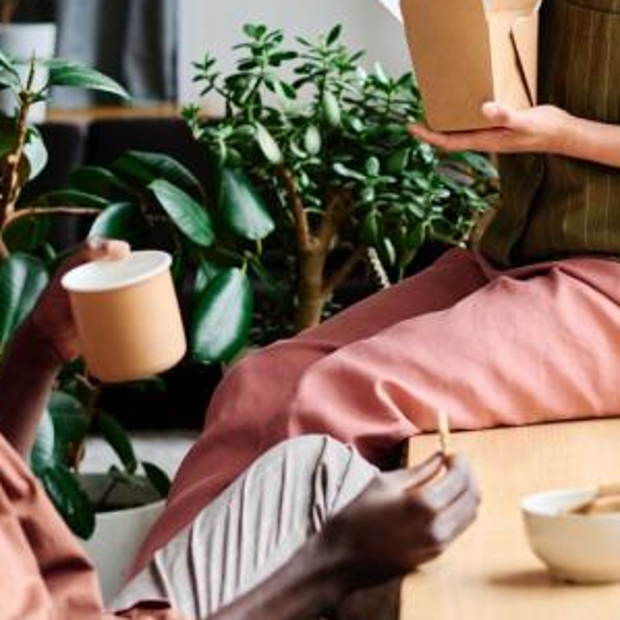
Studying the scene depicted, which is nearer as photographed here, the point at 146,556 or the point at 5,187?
the point at 146,556

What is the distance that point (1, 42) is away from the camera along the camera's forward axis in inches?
237

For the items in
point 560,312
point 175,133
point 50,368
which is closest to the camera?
point 50,368

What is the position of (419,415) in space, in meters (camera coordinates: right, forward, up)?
(0.11, 2.12, -0.11)

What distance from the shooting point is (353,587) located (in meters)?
1.53

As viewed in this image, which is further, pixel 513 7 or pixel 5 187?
pixel 5 187

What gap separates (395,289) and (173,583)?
662 millimetres

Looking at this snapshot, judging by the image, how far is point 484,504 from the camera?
182cm

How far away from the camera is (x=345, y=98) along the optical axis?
3255 millimetres

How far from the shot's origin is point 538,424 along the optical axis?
85.8 inches

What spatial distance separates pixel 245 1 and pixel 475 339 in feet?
15.7

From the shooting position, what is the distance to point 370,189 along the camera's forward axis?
3.14 meters

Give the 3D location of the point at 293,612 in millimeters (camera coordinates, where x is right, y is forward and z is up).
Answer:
(-11, 1498, -213)

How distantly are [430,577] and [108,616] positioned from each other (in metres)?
0.28

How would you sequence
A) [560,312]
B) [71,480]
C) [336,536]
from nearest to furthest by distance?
[336,536]
[560,312]
[71,480]

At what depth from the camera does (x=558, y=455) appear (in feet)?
6.67

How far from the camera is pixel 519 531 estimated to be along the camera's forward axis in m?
1.72

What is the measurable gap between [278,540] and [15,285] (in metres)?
1.05

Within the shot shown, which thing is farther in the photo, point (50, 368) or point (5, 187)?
point (5, 187)

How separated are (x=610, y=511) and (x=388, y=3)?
0.94 metres

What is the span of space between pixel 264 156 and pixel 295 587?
5.49ft

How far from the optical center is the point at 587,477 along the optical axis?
75.7 inches

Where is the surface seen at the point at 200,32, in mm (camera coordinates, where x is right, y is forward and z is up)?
(-359, 6834, 905)
